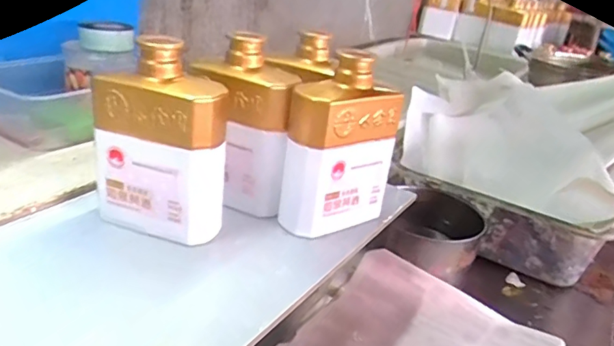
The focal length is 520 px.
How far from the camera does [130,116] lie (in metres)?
0.42

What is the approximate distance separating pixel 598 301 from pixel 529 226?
0.14 metres

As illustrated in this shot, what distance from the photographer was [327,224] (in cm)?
48.9

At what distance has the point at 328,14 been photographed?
3.755 ft

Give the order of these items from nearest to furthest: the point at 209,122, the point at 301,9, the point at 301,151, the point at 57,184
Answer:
1. the point at 209,122
2. the point at 301,151
3. the point at 57,184
4. the point at 301,9

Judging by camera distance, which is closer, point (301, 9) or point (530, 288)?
point (530, 288)

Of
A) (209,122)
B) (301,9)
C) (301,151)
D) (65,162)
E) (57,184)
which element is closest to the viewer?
(209,122)

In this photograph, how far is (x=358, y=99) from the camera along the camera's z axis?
0.45 meters

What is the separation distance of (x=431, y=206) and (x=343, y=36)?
0.54 m

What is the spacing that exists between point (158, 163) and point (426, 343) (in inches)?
13.10

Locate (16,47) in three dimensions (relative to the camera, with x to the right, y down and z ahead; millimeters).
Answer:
(-353, -153, 634)

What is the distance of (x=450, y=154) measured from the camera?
78.9cm

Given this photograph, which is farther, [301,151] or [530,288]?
[530,288]

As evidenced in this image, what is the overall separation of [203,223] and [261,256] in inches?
2.82

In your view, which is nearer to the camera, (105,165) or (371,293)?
(105,165)

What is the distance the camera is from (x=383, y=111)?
475 mm

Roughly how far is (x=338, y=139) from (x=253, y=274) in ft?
0.52

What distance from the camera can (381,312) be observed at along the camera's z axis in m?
0.59

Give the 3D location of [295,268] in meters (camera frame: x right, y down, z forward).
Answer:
(-0.011, 0.090, 0.492)

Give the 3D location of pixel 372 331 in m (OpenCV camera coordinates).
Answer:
(0.070, 0.170, 0.557)

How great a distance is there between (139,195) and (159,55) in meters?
0.12

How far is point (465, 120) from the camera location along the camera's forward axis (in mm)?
949

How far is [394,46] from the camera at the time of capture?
60.92 inches
